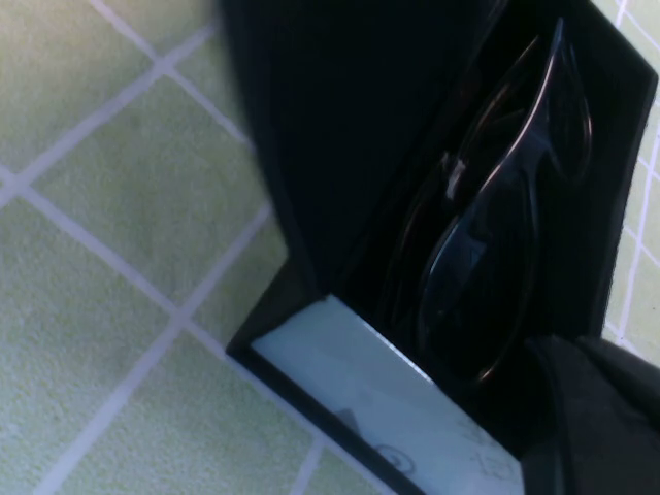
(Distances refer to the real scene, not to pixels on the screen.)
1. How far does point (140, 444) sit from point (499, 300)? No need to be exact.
About 9cm
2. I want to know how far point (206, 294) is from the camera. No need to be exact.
About 13cm
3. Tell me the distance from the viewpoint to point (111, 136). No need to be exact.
About 13cm
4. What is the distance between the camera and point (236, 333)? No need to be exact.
About 13cm
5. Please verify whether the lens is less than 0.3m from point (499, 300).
Yes
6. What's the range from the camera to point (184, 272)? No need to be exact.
About 13cm
